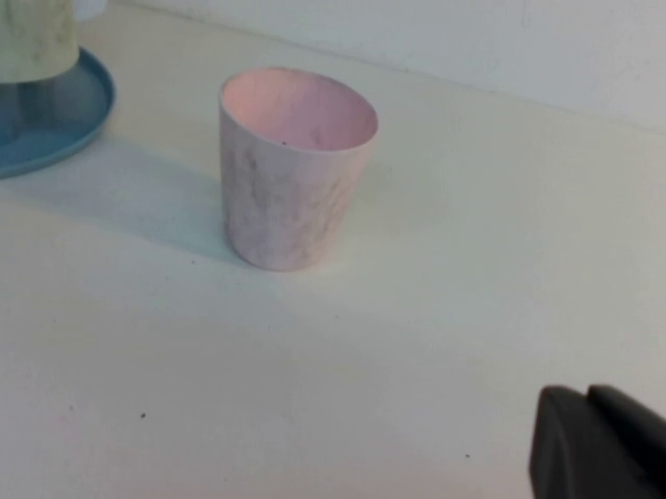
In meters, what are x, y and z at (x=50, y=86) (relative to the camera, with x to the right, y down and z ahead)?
(-0.183, -0.114, 0.423)

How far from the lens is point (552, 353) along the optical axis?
357mm

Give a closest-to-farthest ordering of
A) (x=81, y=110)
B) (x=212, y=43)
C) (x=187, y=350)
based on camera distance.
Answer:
(x=187, y=350) < (x=81, y=110) < (x=212, y=43)

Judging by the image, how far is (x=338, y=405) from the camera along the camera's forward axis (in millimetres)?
295

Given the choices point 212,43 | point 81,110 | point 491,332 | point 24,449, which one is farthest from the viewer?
point 212,43

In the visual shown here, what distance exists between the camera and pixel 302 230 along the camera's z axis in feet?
1.070

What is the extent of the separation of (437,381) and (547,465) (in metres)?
0.218

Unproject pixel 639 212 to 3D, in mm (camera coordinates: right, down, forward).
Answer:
(250, -35, 501)

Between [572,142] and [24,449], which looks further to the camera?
[572,142]

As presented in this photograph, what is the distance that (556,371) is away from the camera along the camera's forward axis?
0.348 metres

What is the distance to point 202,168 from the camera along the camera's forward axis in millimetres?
407

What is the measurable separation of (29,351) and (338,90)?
203 millimetres

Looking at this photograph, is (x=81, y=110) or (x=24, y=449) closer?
(x=24, y=449)

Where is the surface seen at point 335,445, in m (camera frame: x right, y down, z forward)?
(0.005, 0.084, 0.279)

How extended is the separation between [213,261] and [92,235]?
66 millimetres

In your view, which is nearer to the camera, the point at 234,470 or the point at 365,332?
the point at 234,470

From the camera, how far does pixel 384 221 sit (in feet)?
1.342

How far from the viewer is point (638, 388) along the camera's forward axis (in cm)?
35.6

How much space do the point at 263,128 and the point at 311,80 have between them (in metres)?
0.037

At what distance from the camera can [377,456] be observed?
28.0cm

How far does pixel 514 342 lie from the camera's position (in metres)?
0.356

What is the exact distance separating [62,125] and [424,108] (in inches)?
11.61

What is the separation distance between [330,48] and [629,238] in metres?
0.312
